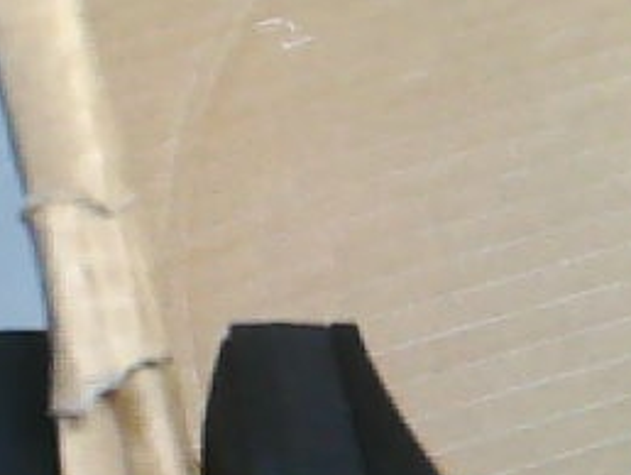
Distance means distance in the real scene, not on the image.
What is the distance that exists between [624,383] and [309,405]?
20.8cm

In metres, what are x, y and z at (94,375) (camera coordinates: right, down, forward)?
(-0.017, 0.011, 0.095)

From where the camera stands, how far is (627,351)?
0.984 feet

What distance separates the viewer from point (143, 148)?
30.4 centimetres

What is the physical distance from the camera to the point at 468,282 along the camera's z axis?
0.30 m

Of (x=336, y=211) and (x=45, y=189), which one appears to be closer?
(x=45, y=189)

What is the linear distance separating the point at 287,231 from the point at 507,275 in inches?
2.07

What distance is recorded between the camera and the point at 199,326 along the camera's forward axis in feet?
0.96

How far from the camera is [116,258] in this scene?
10.2 cm

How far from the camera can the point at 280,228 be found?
0.30 meters

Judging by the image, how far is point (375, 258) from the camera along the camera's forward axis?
304 millimetres

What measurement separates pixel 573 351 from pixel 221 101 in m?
0.10

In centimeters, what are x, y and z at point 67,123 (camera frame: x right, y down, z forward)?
(-2.2, -1.0, 10.5)

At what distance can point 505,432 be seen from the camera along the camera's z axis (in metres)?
0.28

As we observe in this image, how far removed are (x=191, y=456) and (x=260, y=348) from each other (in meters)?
0.01

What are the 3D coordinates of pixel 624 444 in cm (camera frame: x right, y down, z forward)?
(6.7, 4.4, 29.2)

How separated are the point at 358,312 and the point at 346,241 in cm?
2.4

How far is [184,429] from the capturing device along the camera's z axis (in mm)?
100

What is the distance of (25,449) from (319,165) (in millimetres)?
221

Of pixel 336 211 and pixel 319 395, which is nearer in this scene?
pixel 319 395

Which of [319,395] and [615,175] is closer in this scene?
[319,395]
